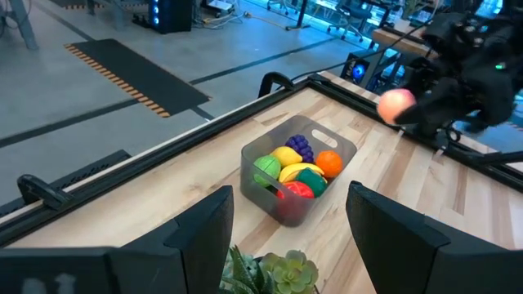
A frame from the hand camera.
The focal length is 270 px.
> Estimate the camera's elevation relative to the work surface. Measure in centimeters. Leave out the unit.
34.7
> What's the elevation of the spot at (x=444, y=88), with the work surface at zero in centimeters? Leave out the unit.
25.0
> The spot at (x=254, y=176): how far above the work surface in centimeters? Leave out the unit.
5.7
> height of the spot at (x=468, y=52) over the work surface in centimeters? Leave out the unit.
28.9
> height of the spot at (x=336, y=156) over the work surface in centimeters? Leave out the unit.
5.2
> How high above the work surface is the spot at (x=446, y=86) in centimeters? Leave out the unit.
25.3
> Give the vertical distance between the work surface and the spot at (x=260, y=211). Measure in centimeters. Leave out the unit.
0.0
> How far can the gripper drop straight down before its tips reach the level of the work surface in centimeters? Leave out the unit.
26.6
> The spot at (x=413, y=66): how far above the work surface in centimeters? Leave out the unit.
24.3
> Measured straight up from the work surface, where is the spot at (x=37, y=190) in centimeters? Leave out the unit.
3.3
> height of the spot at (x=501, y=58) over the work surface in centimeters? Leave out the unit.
29.2
